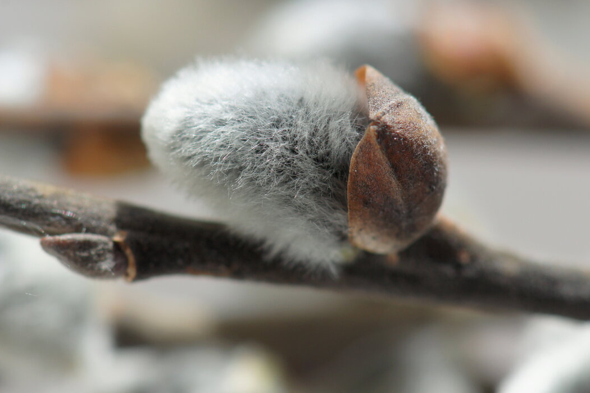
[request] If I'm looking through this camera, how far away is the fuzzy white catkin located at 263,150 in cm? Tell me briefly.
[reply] 4.2 centimetres from the camera.
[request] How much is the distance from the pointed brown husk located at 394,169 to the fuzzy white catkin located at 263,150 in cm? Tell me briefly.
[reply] 0.6 centimetres or so.
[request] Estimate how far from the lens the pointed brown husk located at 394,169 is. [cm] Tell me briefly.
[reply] Around 4.1 centimetres.
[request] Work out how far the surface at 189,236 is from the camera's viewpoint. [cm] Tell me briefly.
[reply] Roughly 4.5 centimetres from the viewpoint.
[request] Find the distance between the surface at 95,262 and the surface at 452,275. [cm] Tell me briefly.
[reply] 2.0 centimetres or so.
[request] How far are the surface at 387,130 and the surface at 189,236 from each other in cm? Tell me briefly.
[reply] I get 1.2 centimetres.
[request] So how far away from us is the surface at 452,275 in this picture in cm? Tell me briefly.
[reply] Estimated at 4.9 centimetres.
